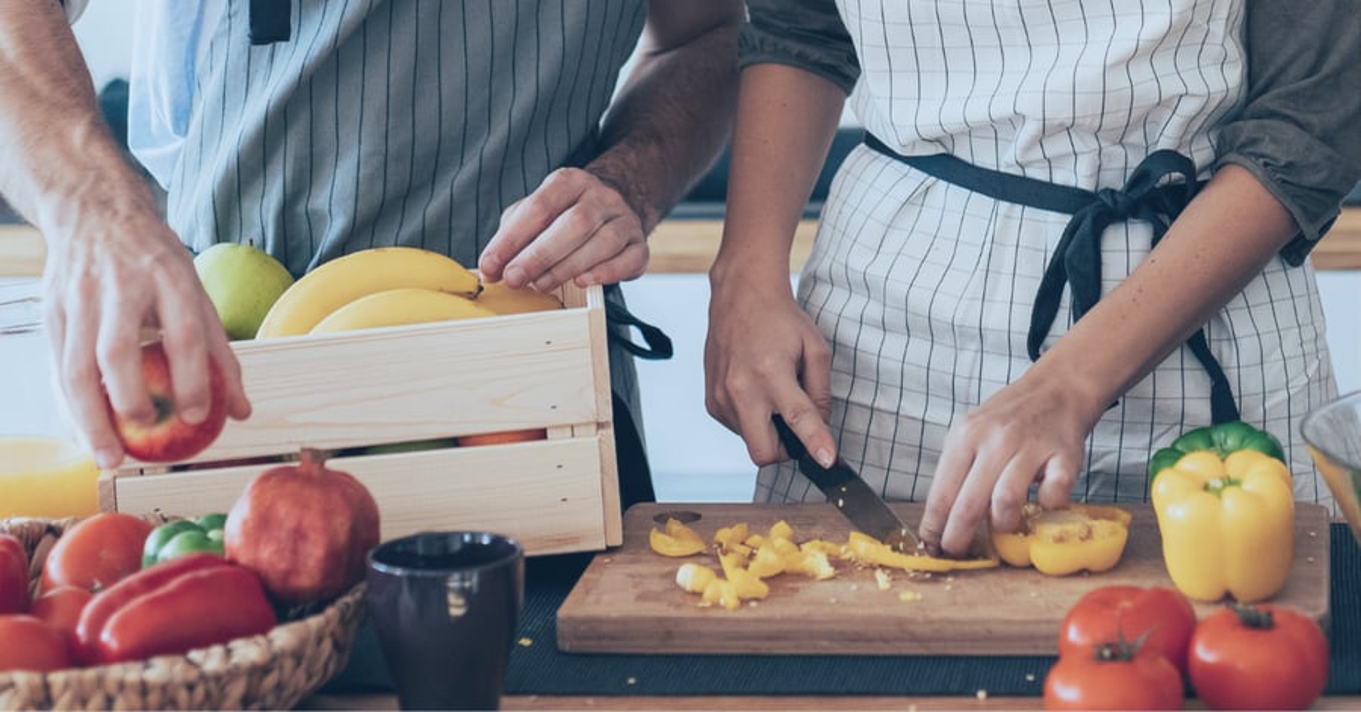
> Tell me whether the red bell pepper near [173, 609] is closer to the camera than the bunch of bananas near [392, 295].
yes
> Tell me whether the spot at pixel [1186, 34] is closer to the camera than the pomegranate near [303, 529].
no
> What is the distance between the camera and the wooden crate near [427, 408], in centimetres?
144.3 cm
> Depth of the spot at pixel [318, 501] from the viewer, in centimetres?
130.2 cm
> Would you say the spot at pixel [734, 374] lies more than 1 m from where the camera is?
yes
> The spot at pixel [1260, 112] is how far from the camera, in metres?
1.556 m
